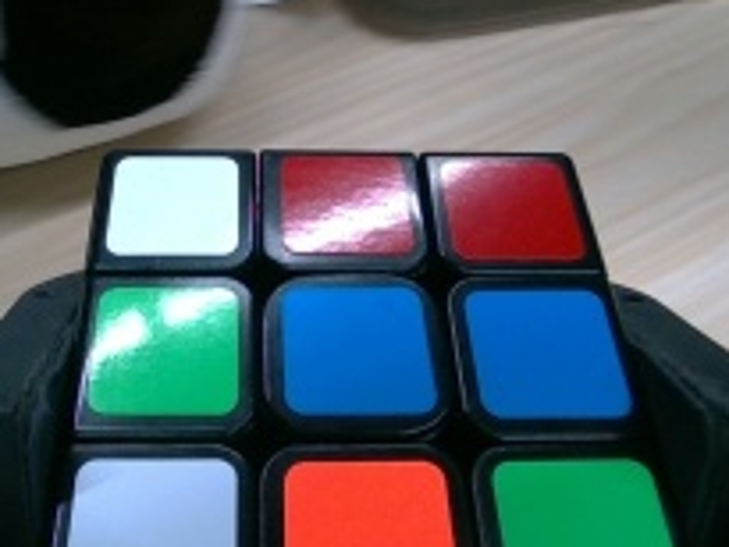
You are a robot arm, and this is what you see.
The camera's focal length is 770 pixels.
How far is the spot at pixel x=371, y=477 from me, looking through this camera (mm)? Format: JSON
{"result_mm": 71}
Tell me how far into the scene the spot at pixel x=485, y=47 sits, measured from the camera. Use mm. Format: JSON
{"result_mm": 264}
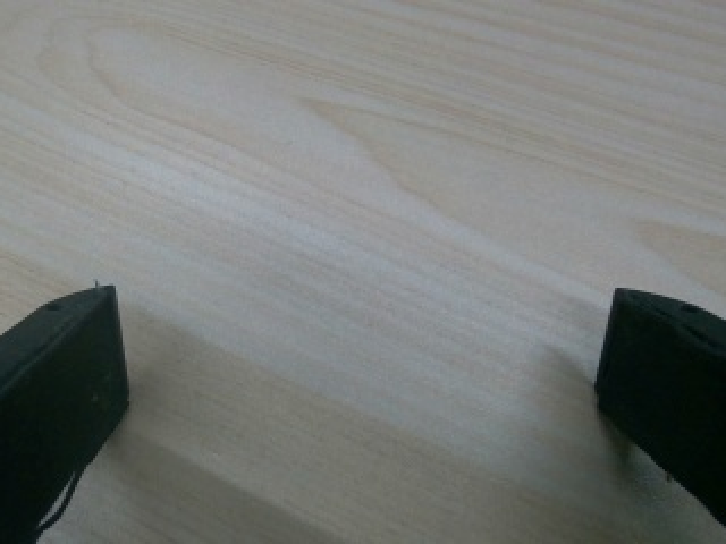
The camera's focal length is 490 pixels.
How far is the spot at pixel x=32, y=511 from me, looking through this camera (mm)? Format: JSON
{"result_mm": 57}
Tell me how far into the scene the spot at pixel x=146, y=87 sits, measured from the camera. Use mm. Format: JSON
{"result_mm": 131}
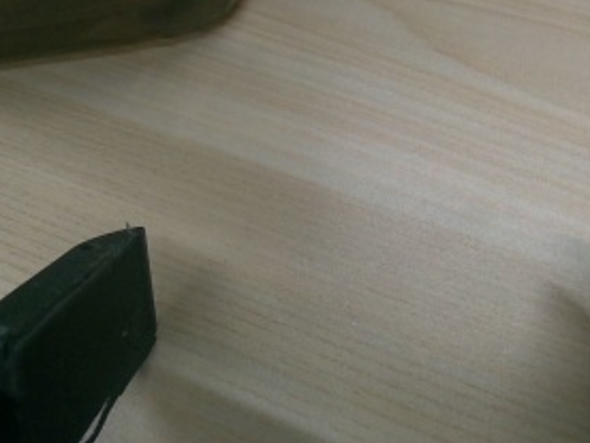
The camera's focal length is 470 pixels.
How far is the spot at pixel x=231, y=341 from me, looking through this camera (mm)? Format: JSON
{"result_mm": 99}
Tell me how far into the scene the spot at pixel x=133, y=319 sits, measured from the camera. Use mm. Format: JSON
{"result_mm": 77}
